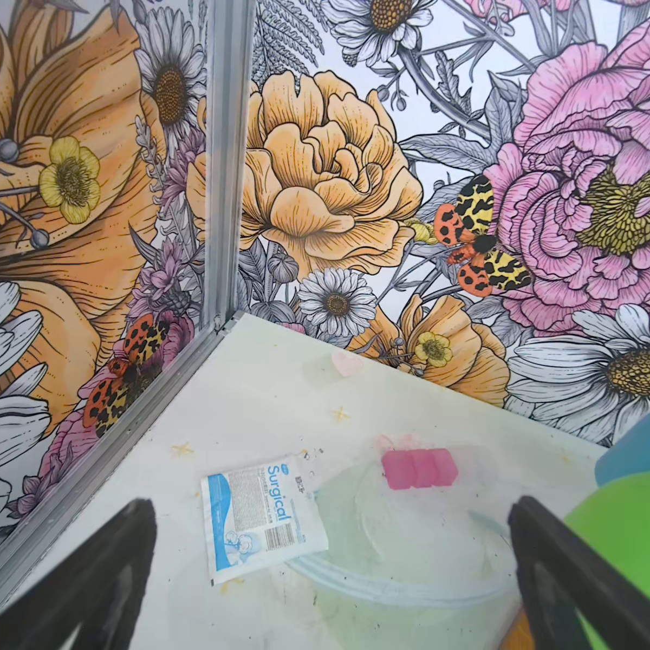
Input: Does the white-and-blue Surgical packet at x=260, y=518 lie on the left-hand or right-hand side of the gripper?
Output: Left, that's it.
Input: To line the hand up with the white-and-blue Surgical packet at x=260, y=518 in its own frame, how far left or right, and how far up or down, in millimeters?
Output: You'd move 76 mm left and 250 mm down.
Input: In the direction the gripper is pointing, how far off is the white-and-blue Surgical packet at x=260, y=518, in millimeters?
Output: About 180 mm.
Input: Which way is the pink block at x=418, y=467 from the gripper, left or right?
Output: Easy: right.
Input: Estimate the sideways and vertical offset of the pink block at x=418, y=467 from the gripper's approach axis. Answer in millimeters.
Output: Shift 99 mm right and 263 mm down.
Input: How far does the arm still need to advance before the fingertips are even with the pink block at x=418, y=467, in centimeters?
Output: Approximately 25.1 cm.
